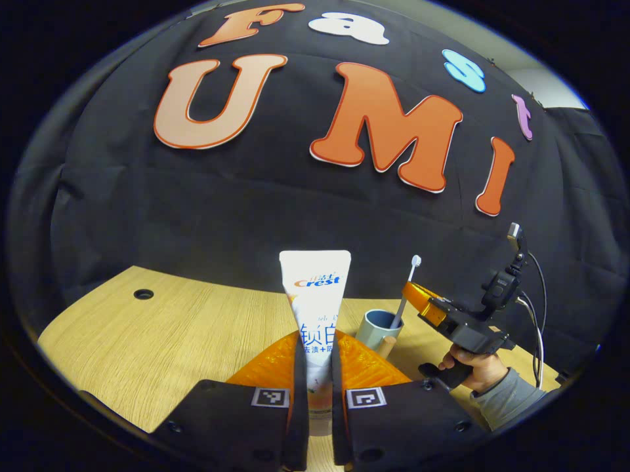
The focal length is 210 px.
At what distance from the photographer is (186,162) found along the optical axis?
410 millimetres

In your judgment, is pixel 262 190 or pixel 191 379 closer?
pixel 191 379

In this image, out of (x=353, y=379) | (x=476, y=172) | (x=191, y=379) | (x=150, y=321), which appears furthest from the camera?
(x=476, y=172)

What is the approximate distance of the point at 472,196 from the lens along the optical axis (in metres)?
0.54

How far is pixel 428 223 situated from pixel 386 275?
8.85 inches

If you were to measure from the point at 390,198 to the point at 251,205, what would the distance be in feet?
1.13

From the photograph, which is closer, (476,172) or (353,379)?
(353,379)

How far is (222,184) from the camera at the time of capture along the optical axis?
1.448 ft

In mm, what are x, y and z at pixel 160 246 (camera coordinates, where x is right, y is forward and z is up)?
(-439, 479, -32)

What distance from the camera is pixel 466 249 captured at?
2.037ft

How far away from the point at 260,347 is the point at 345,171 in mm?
495

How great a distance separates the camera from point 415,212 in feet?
1.76

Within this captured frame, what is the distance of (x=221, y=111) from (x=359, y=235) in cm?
49.2

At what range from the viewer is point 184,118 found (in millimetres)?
354

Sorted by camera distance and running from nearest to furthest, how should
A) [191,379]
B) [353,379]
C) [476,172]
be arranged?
[353,379] < [191,379] < [476,172]

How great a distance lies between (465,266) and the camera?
657mm

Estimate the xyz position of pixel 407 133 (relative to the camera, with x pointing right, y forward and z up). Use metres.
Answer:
(0.230, 0.430, 0.293)

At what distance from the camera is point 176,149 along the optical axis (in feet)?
1.28

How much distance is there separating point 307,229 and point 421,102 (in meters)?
0.50

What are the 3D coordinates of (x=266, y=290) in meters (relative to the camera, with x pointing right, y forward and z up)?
(-0.148, 0.602, -0.187)

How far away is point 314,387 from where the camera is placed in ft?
0.28

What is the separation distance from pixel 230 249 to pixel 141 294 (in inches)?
12.24

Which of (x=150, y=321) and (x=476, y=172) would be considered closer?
(x=150, y=321)
